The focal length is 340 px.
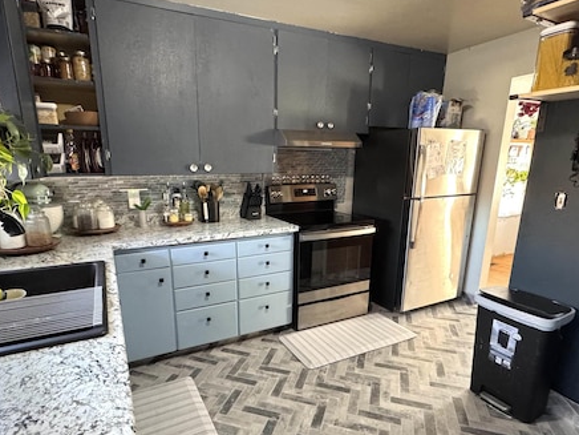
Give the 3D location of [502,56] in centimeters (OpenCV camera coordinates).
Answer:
(176, -131, 309)

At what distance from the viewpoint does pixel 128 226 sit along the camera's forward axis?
2531 mm

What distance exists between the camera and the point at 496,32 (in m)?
2.94

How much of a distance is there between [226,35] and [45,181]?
5.17 ft

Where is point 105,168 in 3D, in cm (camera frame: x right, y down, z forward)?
(-120, -31, 221)

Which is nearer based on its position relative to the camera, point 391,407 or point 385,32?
point 391,407

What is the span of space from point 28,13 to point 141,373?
7.44 ft

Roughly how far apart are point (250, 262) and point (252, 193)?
2.12 feet

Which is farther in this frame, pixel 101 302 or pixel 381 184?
pixel 381 184

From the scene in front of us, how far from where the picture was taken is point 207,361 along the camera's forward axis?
2.38m

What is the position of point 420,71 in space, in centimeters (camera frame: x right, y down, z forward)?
(119, -132, 337)

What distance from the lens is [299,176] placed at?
3.22 metres

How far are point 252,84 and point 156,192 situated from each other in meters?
1.10

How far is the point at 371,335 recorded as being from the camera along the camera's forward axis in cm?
279

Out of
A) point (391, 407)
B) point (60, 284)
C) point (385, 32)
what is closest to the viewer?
point (60, 284)

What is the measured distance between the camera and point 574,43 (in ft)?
5.74

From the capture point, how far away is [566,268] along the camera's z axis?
198 cm

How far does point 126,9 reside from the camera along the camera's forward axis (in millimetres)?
2159

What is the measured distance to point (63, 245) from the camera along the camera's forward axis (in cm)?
196

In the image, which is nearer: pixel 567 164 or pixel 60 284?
pixel 60 284

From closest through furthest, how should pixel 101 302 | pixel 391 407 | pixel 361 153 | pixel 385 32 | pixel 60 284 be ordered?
pixel 101 302, pixel 60 284, pixel 391 407, pixel 385 32, pixel 361 153

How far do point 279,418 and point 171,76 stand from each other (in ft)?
7.32

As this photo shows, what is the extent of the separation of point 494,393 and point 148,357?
2.19 m
